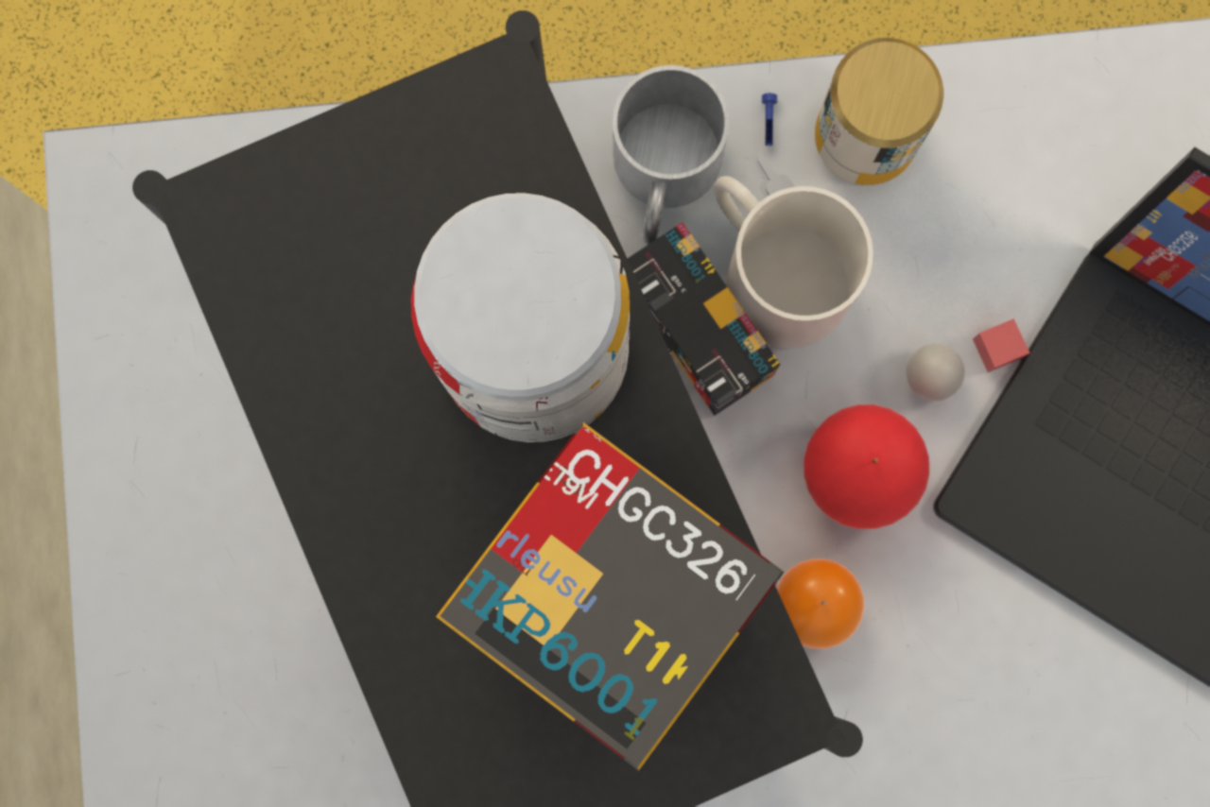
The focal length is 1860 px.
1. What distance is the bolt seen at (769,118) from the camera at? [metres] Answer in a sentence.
From the viewpoint of this photo, the bolt seen at (769,118) is 1.31 metres away.
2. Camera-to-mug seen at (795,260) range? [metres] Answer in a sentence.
Along the camera's viewing axis, the mug seen at (795,260) is 1.31 metres out.
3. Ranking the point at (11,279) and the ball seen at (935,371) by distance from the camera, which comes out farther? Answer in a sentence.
From the camera's viewpoint, the farther of the point at (11,279) and the ball seen at (935,371) is the point at (11,279).
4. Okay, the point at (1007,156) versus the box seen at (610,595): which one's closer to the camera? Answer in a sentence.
Depth-wise, of the point at (1007,156) and the box seen at (610,595), the nearer is the box seen at (610,595).
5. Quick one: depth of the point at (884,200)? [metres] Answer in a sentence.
In this image, the depth of the point at (884,200) is roughly 1.32 metres.
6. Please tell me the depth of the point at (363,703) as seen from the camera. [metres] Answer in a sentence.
The camera sees the point at (363,703) at a depth of 1.27 metres.
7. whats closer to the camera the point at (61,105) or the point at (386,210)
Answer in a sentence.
Looking at the point at (61,105) and the point at (386,210), the camera sits closer to the point at (386,210).
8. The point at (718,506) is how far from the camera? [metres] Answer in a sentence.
Relative to the camera, the point at (718,506) sits at a depth of 0.74 metres.
